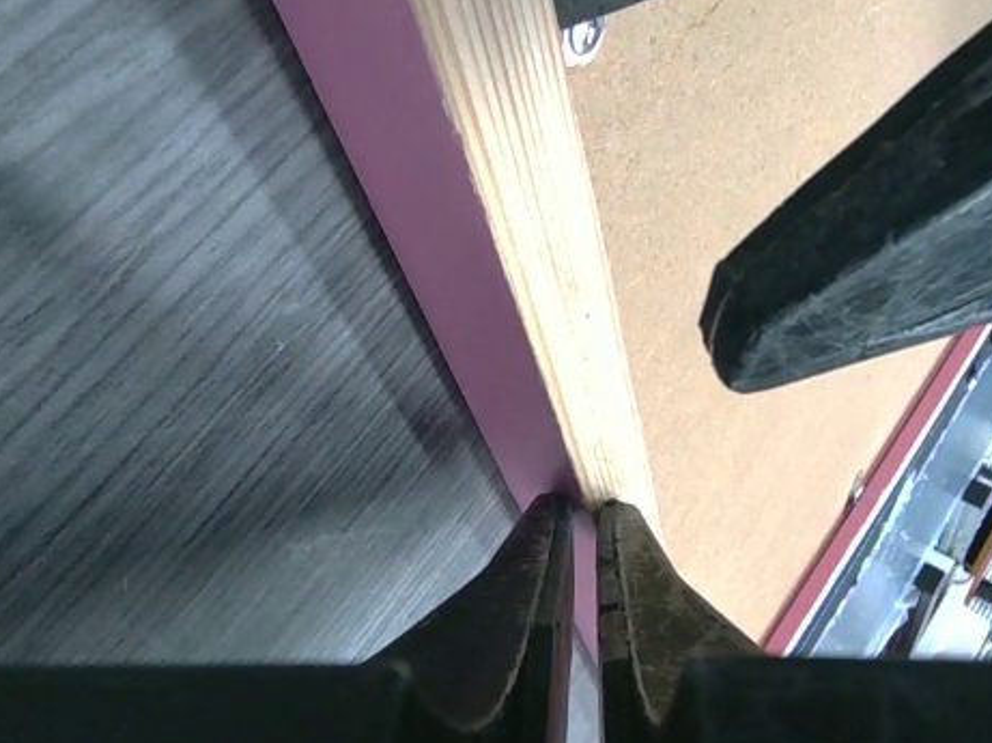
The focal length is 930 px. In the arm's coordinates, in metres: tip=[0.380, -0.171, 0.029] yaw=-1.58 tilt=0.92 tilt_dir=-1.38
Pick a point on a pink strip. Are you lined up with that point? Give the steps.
Pink strip: pixel (911, 423)
Where the gripper would land if it went straight down: (503, 468)
Gap right in the image ~ 0.272 m
Gap up in the image ~ -0.186 m, ignoring height (the point only appears above the landing spot because of the viewpoint)
Image right, in the arm's axes = (cos(yaw), sin(yaw)) = (cos(-1.58), sin(-1.58)) = (-0.009, -1.000)
Image up, in the arm's axes = (-sin(yaw), cos(yaw)) = (1.000, -0.009)
Move = gap right * image right + gap up * image up = 0.272 * (-0.009, -1.000) + (-0.186) * (1.000, -0.009) = (-0.188, -0.270) m
Target = tip + move = (0.380, -0.171) + (-0.188, -0.270) = (0.192, -0.441) m
Distance to move = sqrt((-0.188)**2 + (-0.270)**2) = 0.329 m
Lined up (within 0.02 m)? 0.329 >= 0.02, so no
